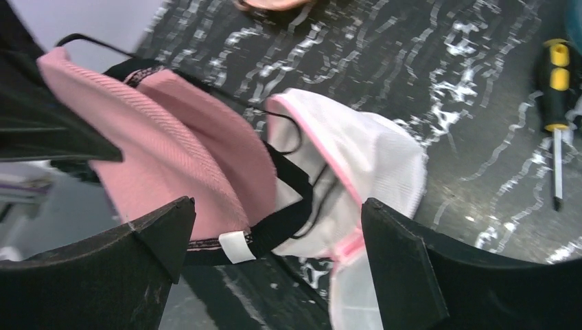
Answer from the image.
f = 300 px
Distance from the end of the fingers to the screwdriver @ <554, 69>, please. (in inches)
11.6 inches
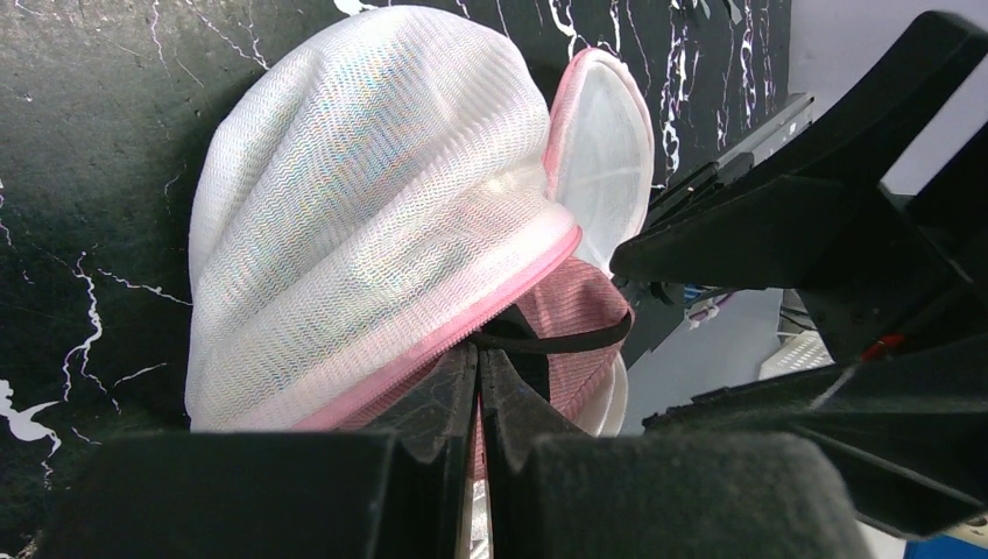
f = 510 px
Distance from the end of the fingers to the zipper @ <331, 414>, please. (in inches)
1.8 inches
